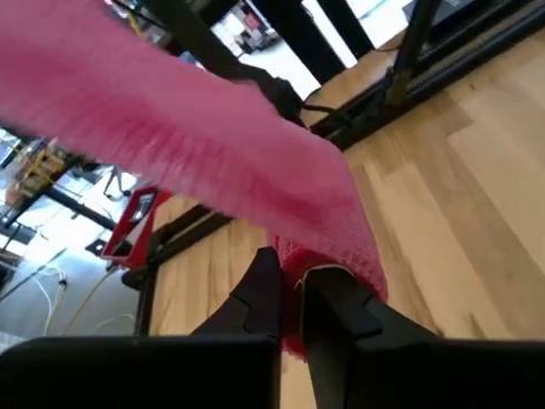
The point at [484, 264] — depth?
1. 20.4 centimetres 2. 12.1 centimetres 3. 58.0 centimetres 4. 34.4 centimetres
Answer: 4
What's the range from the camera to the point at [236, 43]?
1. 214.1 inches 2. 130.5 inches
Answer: 2
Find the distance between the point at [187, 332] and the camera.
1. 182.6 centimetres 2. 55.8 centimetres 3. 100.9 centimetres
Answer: 2
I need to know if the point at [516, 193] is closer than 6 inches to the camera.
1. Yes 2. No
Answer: 2
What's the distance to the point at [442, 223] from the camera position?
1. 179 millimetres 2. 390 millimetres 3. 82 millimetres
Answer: 2
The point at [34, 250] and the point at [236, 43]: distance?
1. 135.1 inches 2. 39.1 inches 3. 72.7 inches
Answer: 1
